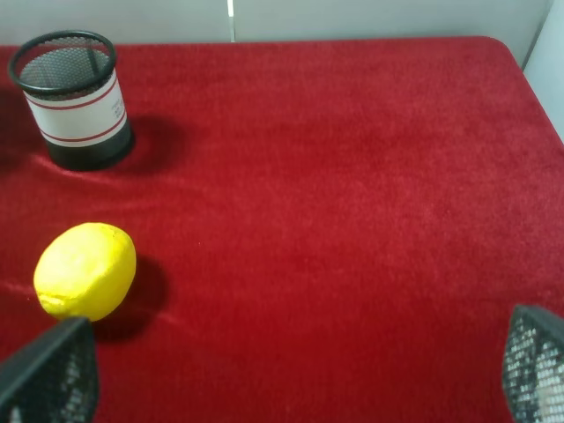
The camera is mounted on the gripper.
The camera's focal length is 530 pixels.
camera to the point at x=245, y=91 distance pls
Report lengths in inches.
~23.0 inches.
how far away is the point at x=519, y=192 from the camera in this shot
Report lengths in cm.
~47.9 centimetres.
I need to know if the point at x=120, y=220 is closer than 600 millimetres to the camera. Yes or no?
Yes.
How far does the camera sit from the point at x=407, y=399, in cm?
~36.1 centimetres.
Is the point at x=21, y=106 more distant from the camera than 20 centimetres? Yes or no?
Yes.
